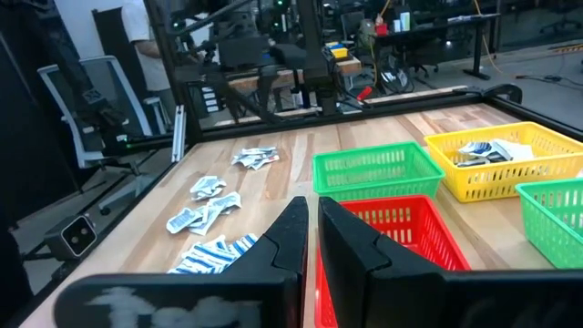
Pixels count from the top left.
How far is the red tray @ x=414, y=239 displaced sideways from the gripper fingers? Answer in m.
Best guess: 0.119 metres right.
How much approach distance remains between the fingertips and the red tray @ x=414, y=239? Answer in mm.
Approx. 164 millimetres.
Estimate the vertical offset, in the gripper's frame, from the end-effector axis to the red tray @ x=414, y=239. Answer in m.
The gripper should go 0.125 metres down.
